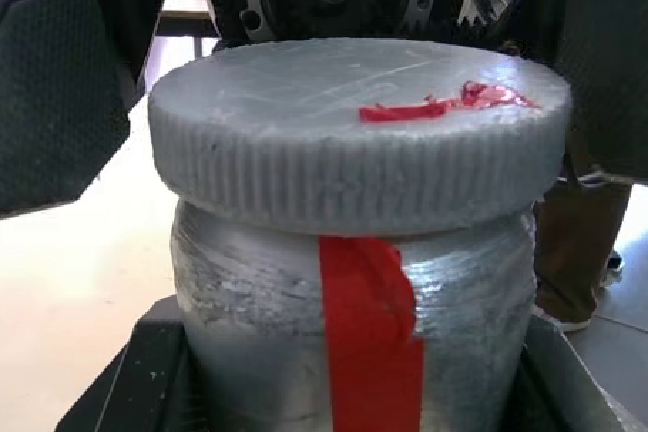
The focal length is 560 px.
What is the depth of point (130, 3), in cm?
9.0
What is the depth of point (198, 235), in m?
0.06
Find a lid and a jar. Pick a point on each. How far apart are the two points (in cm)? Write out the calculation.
Lid: pixel (356, 134), depth ≈ 5.2 cm
Jar: pixel (356, 395), depth ≈ 6.1 cm
Difference in the image plane ≈ 2.6 cm
Depth difference = 6.1 - 5.2 = 0.9 cm
Straight-line distance = sqrt(difference in the image plane^2 + depth difference^2) = sqrt(2.6^2 + 0.9^2) = 2.8 cm
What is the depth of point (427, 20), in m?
0.11
